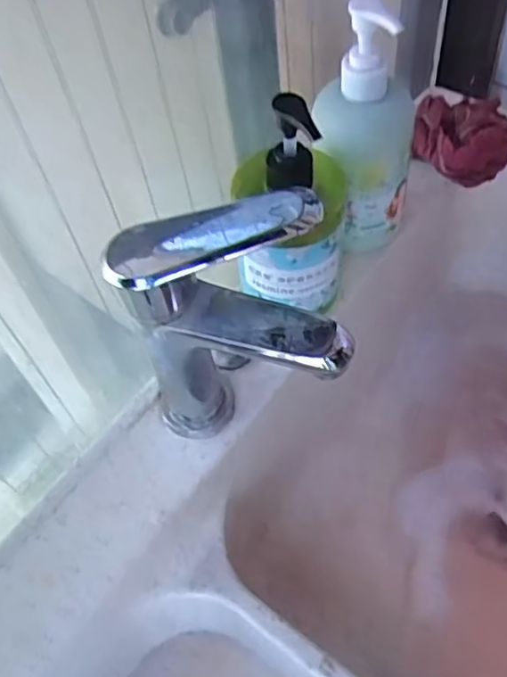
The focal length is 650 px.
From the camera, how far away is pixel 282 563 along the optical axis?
567mm

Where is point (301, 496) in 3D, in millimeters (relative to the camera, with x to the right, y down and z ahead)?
(45, 146, 601)

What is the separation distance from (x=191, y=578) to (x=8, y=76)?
39.6 cm

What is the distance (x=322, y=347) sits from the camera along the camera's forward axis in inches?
13.38

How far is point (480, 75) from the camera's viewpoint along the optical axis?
670 mm

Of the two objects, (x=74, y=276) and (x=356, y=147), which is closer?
(x=356, y=147)

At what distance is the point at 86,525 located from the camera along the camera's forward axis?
426mm

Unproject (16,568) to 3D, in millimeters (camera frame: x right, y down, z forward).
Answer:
(-150, 145, 414)

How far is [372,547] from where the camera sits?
591 mm

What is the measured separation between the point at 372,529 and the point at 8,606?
0.328 meters

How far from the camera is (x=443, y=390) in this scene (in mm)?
652

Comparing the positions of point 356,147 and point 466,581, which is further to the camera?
point 466,581

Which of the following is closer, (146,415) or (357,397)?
(146,415)

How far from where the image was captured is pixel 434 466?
0.624 m

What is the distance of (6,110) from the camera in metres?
0.516

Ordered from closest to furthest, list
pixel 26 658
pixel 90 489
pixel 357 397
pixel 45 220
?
pixel 26 658 < pixel 90 489 < pixel 45 220 < pixel 357 397

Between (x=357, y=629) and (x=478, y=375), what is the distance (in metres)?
0.274

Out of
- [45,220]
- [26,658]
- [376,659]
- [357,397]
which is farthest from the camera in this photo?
[357,397]

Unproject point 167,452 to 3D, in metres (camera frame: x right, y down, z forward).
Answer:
(-0.059, 0.079, 0.451)

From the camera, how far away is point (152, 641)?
48.3cm

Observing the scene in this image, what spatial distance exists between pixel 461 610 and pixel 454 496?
10.4 centimetres

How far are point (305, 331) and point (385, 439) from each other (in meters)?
0.326

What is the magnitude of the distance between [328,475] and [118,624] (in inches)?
9.81
